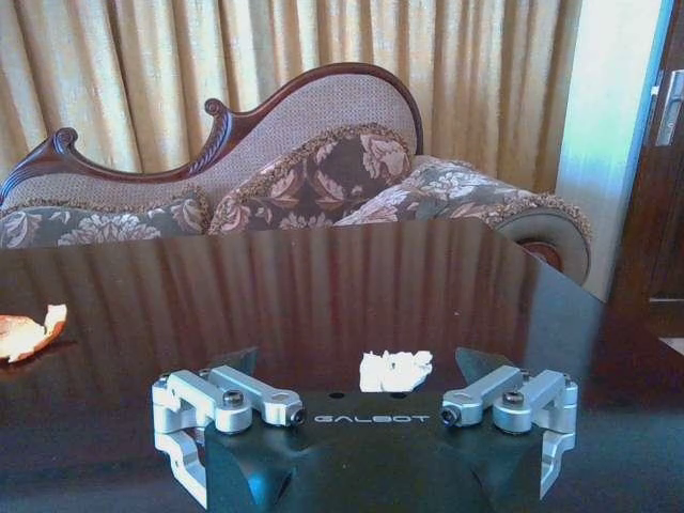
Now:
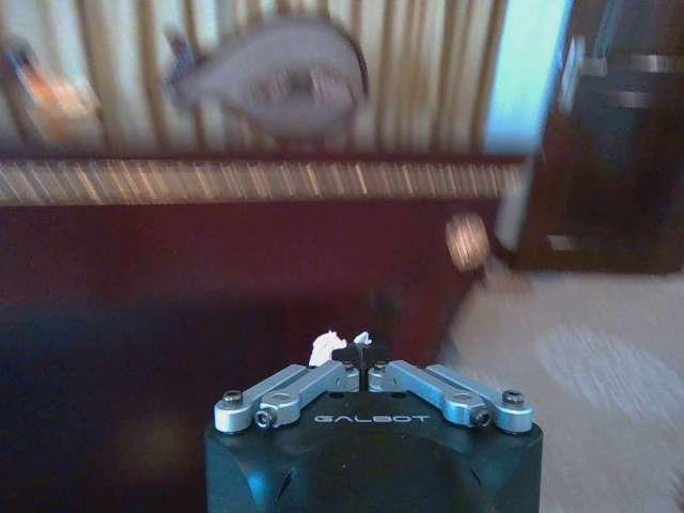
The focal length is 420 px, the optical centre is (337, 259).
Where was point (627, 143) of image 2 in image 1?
out of view
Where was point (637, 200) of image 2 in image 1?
out of view
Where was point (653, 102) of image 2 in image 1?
out of view
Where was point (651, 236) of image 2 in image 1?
out of view
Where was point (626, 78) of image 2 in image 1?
out of view
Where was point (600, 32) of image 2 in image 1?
out of view
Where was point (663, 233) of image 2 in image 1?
out of view
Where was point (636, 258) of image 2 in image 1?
out of view
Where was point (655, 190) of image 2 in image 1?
out of view
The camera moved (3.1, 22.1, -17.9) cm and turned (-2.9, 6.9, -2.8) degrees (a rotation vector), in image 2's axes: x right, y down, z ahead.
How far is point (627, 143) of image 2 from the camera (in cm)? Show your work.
Same point in image 1: out of view, so can't triangulate
Depth ≈ 169.1 cm
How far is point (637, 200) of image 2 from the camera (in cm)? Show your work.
Same point in image 1: out of view, so can't triangulate
Depth ≈ 179.9 cm
